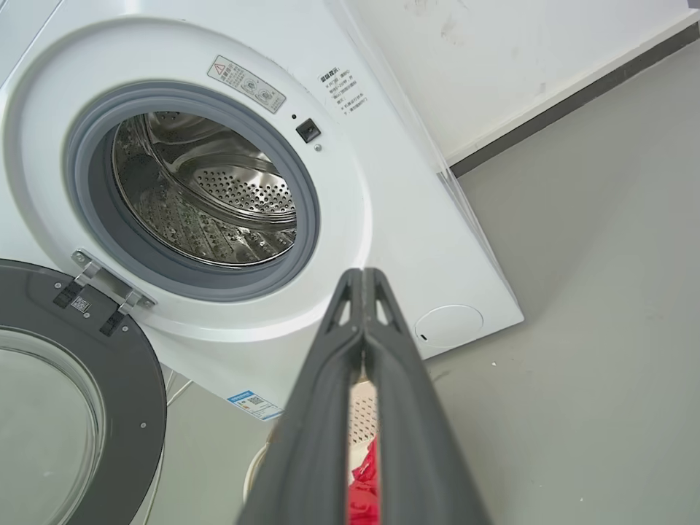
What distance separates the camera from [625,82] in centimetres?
89.4

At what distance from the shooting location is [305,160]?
1.488 feet

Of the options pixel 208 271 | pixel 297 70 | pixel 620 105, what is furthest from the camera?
pixel 620 105

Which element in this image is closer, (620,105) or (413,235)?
(413,235)

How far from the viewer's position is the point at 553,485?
463mm

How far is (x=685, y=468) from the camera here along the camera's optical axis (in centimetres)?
39.2

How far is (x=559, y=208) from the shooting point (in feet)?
2.52

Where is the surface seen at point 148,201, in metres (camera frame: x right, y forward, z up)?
(-0.447, 0.800, 0.135)

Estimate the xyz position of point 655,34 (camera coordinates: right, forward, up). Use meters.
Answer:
(0.738, 0.818, 0.551)

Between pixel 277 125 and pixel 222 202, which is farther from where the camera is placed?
pixel 222 202

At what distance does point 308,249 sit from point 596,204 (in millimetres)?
592

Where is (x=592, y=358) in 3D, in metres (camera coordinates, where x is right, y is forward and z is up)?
(0.367, 0.535, -0.146)

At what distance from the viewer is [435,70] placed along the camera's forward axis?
89.9 centimetres

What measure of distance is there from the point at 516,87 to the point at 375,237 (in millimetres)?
711

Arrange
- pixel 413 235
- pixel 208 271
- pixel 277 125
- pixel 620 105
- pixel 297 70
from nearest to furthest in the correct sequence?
pixel 297 70
pixel 277 125
pixel 413 235
pixel 208 271
pixel 620 105

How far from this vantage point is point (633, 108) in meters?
0.81

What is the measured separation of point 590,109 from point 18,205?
3.961ft

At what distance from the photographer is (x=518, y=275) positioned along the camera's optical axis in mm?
719

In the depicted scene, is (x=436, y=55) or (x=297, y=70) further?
(x=436, y=55)

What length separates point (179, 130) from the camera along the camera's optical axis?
2.662 ft

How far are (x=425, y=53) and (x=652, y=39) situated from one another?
54.9 centimetres

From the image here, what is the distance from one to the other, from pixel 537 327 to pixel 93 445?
0.72m

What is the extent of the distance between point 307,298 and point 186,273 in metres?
0.21
